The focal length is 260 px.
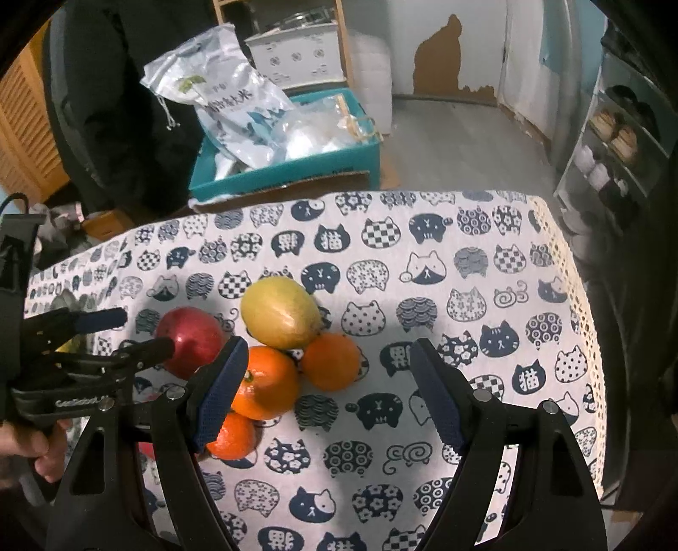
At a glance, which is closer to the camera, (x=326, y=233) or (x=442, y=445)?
(x=442, y=445)

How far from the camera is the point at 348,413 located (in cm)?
20.4

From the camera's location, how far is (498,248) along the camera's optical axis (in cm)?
24.3

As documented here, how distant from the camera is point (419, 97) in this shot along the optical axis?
1.20 metres

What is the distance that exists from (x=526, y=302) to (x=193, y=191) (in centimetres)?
52.3

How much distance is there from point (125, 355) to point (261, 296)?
0.12 meters

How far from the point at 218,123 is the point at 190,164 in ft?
0.66

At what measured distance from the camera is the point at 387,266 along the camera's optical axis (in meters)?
0.27

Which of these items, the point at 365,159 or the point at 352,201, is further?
the point at 365,159

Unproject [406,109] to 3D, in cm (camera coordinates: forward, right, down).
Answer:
(115.3, 41.8, -87.7)

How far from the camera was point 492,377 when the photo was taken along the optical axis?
0.19m

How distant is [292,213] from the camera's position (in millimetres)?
296

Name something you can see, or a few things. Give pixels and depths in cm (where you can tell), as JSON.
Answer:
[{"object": "dark coat", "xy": [109, 98]}, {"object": "yellow fruit", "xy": [279, 312], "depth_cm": 20.0}, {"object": "shoe rack", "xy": [615, 144]}, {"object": "red apple", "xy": [190, 339], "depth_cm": 19.6}]

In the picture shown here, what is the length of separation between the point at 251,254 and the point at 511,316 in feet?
0.95

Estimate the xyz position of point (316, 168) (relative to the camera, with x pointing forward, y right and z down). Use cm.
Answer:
(41.4, -1.8, -17.8)

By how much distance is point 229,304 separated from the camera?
272 millimetres

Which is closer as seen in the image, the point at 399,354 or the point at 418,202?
the point at 399,354

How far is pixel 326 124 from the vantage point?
0.41 m
